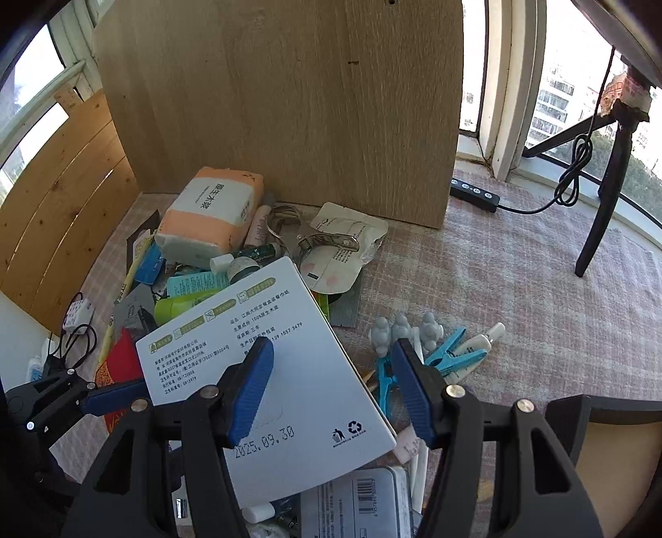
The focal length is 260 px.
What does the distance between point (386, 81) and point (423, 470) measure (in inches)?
10.05

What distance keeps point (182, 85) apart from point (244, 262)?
235 millimetres

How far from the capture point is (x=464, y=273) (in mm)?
200

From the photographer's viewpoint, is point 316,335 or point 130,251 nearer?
point 316,335

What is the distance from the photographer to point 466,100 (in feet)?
0.751

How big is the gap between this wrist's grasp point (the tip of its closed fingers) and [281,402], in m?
0.040

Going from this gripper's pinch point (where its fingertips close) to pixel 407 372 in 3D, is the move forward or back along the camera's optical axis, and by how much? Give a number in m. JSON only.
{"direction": "back", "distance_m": 0.035}

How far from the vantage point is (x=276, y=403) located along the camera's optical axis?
4.39 inches

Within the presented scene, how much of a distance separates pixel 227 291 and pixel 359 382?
0.280 feet

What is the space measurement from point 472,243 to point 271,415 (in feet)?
0.710

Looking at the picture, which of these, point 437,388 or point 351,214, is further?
point 351,214

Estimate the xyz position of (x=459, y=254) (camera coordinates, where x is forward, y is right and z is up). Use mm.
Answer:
(210, 116, 19)

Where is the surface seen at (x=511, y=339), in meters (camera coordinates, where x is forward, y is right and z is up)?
(0.163, 0.144, -0.052)

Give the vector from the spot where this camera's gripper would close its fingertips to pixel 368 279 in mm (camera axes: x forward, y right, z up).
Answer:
(85, 29, 33)

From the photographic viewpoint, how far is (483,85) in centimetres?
19.5

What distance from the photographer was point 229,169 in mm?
250

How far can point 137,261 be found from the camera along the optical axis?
0.842ft

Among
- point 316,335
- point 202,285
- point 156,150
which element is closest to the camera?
point 316,335

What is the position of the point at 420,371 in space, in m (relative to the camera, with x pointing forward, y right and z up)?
(0.090, 0.034, -0.037)

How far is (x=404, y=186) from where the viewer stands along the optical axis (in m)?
0.208

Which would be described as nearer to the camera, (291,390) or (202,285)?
(291,390)

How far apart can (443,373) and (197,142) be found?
1.152 ft

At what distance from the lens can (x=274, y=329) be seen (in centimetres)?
12.5

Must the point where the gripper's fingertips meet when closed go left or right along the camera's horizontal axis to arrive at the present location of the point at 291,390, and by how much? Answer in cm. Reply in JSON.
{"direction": "left", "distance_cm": 2.1}

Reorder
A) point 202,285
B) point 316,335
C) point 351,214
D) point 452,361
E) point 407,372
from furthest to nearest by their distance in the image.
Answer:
point 351,214, point 202,285, point 452,361, point 316,335, point 407,372

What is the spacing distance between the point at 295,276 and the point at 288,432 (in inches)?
3.21

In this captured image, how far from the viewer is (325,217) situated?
24.5 centimetres
